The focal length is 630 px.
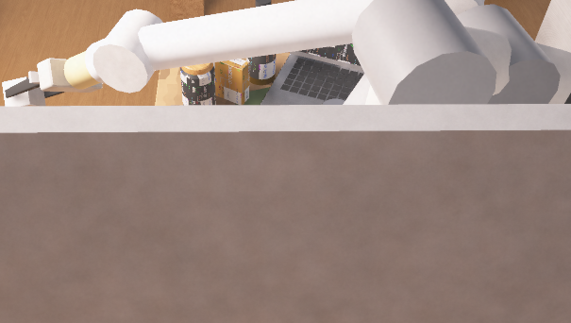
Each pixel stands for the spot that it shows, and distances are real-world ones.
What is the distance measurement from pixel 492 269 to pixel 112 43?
0.590 metres

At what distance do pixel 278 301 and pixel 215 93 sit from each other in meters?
0.862

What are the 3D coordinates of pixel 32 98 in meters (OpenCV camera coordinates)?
(-0.422, -0.105, 1.026)

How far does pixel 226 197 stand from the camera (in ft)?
1.150

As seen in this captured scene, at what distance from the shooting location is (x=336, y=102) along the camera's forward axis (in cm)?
106.3

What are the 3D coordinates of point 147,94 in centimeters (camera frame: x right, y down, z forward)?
(-51.2, -24.8, 231.7)

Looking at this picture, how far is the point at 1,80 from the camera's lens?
7.651ft

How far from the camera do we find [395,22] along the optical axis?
1.697 ft

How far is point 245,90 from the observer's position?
122.5 centimetres

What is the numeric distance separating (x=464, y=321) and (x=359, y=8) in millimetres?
413

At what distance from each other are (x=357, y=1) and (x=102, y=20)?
211.8 centimetres

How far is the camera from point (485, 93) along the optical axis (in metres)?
0.519

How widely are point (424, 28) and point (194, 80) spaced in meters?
0.695

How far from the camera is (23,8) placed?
8.789 ft

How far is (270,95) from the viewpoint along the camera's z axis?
4.082ft

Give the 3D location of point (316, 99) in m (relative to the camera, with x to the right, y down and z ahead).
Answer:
(0.060, -0.121, 1.243)

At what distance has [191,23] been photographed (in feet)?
2.707

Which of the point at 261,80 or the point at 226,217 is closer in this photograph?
the point at 226,217

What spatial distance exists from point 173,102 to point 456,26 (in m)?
0.808
